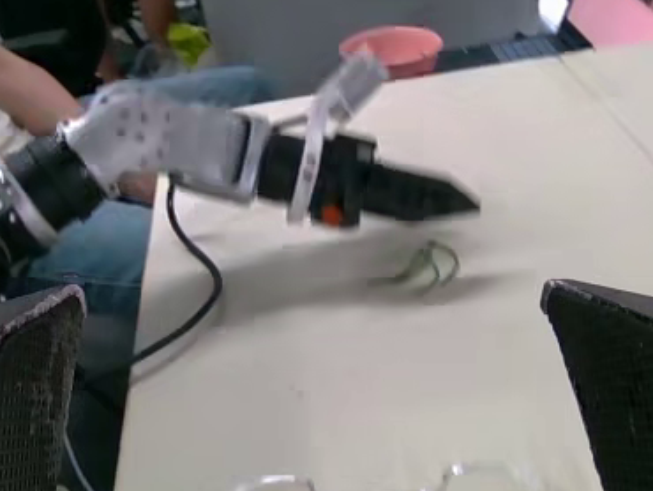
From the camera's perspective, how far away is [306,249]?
19.40 inches

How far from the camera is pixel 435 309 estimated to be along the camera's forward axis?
1.441ft

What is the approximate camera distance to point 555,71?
0.681 meters

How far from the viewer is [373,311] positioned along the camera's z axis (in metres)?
0.441

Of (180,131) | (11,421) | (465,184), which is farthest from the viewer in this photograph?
(465,184)

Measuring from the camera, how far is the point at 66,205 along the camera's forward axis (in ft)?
1.372

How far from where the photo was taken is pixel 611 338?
0.297 feet

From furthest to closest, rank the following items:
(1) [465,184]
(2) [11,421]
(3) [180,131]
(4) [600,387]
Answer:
(1) [465,184], (3) [180,131], (4) [600,387], (2) [11,421]

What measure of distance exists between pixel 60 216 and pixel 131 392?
0.387ft

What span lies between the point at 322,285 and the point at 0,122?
0.686 meters

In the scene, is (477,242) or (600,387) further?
(477,242)

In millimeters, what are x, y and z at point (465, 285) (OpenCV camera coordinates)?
(87, 25, 454)

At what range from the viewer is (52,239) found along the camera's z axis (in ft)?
1.390

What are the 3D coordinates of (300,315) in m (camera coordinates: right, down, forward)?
(-0.017, 0.044, 0.445)

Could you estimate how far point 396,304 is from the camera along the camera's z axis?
44.5 cm

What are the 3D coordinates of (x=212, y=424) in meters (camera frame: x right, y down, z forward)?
(-0.064, 0.100, 0.385)

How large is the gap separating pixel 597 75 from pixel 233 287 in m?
0.411

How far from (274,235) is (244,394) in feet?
0.474

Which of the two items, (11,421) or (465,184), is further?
(465,184)

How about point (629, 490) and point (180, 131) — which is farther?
point (180, 131)

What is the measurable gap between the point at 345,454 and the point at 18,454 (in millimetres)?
304

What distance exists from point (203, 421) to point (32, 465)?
32.1 centimetres

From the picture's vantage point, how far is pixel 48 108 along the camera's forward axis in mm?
966
